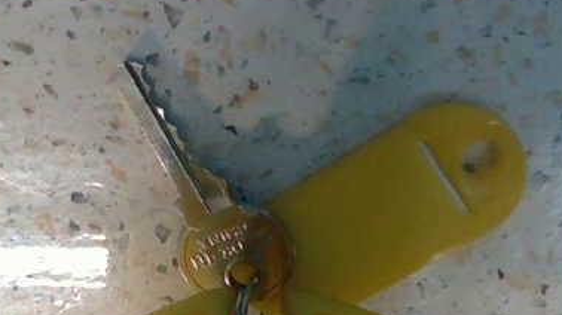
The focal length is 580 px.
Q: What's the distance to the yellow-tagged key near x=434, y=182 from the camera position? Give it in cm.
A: About 9.0 centimeters.
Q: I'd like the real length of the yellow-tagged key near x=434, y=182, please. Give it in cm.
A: That's around 3.9 centimeters.
